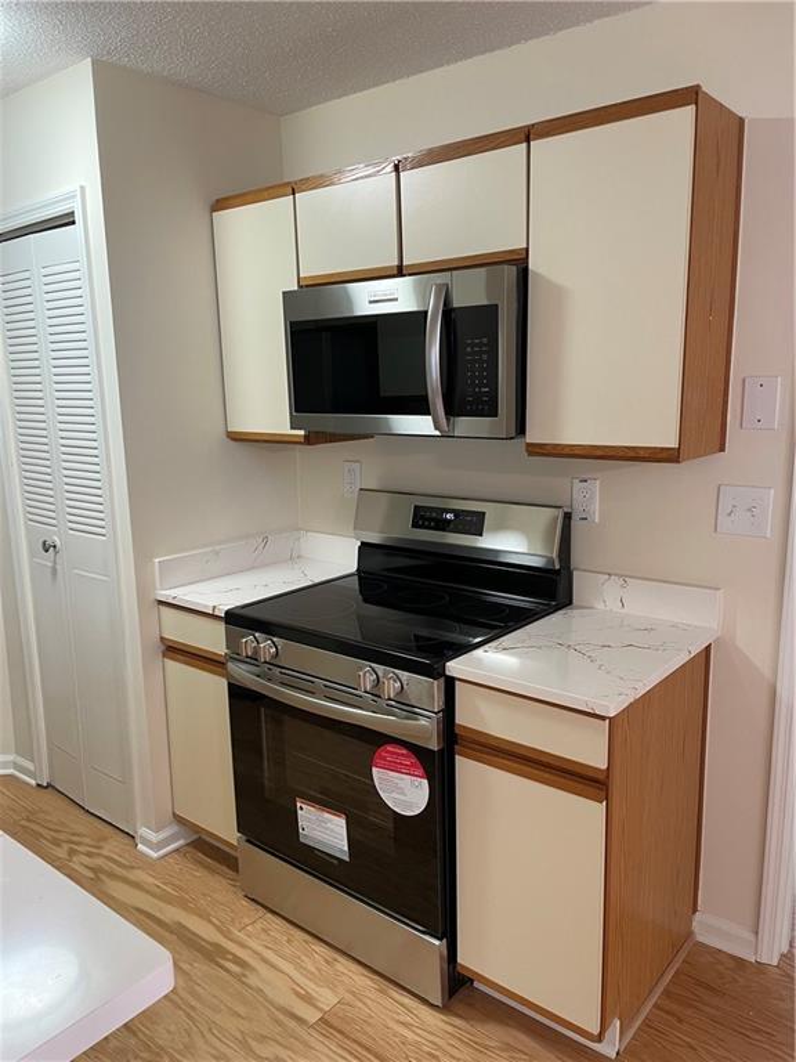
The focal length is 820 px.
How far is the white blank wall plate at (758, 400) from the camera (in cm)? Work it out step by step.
Opposite edges: (761, 376), (761, 431)
Actual size ≈ 13.1 cm
Apparent size = 431 − 376 = 55 px
Depth = focal length × actual size / apparent size = 820 × 13.1 / 55 = 195.3 cm
